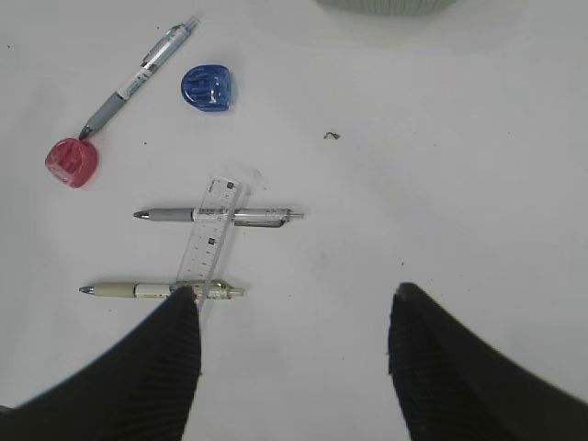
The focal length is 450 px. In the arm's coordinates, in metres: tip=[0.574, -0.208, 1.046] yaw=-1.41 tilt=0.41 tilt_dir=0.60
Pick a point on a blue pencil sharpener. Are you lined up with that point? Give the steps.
Blue pencil sharpener: at (205, 83)
Where the gripper would land: (342, 215)
Gap right in the image: about -0.115 m
Gap up in the image: about 0.112 m
Image right, in the arm's axes = (cos(yaw), sin(yaw)) = (cos(-1.41), sin(-1.41)) = (0.160, -0.987)
Image up, in the arm's axes = (-sin(yaw), cos(yaw)) = (0.987, 0.160)
Move = gap right * image right + gap up * image up = -0.115 * (0.160, -0.987) + 0.112 * (0.987, 0.160) = (0.092, 0.131) m
Goal = tip + move = (0.574, -0.208) + (0.092, 0.131) = (0.666, -0.077) m
Length of the move = sqrt(0.092^2 + 0.131^2) = 0.160 m
Lined up (within 0.02 m)? 0.160 >= 0.02, so no
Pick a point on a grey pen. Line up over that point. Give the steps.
Grey pen: at (176, 36)
Where the gripper would land: (342, 215)
Gap right in the image: about -0.144 m
Gap up in the image: about 0.155 m
Image right, in the arm's axes = (cos(yaw), sin(yaw)) = (cos(-1.41), sin(-1.41)) = (0.160, -0.987)
Image up, in the arm's axes = (-sin(yaw), cos(yaw)) = (0.987, 0.160)
Move = gap right * image right + gap up * image up = -0.144 * (0.160, -0.987) + 0.155 * (0.987, 0.160) = (0.130, 0.167) m
Goal = tip + move = (0.574, -0.208) + (0.130, 0.167) = (0.704, -0.041) m
Length of the move = sqrt(0.130^2 + 0.167^2) = 0.212 m
Already lined up (within 0.02 m)? 0.212 >= 0.02, so no
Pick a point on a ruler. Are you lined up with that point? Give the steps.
Ruler: at (221, 195)
Where the gripper would land: (342, 215)
Gap right in the image: about -0.102 m
Gap up in the image: about 0.017 m
Image right, in the arm's axes = (cos(yaw), sin(yaw)) = (cos(-1.41), sin(-1.41)) = (0.160, -0.987)
Image up, in the arm's axes = (-sin(yaw), cos(yaw)) = (0.987, 0.160)
Move = gap right * image right + gap up * image up = -0.102 * (0.160, -0.987) + 0.017 * (0.987, 0.160) = (0.000, 0.103) m
Goal = tip + move = (0.574, -0.208) + (0.000, 0.103) = (0.574, -0.105) m
Length of the move = sqrt(0.000^2 + 0.103^2) = 0.103 m
Lined up (within 0.02 m)? 0.103 >= 0.02, so no
